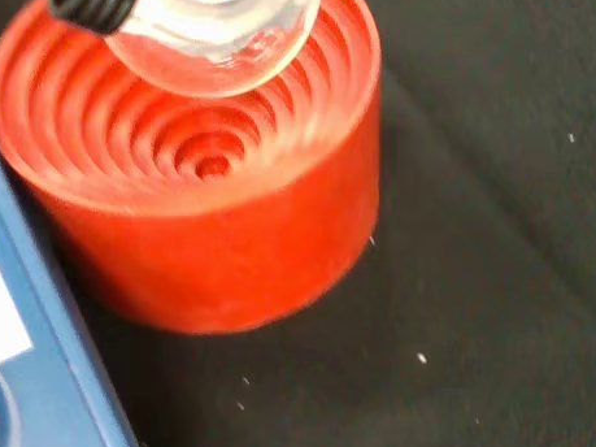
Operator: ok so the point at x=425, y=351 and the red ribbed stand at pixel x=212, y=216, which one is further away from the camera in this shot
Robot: The farther one is the point at x=425, y=351.
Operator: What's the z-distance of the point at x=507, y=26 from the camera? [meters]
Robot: Roughly 0.257 m.
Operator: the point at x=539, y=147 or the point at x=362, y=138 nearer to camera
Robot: Pretty sure it's the point at x=362, y=138.
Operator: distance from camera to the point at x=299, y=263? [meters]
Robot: Maybe 0.189 m.
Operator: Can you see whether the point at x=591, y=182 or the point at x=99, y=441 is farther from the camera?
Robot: The point at x=591, y=182 is farther.
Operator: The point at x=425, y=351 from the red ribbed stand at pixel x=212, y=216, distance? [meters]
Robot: It's about 0.066 m.
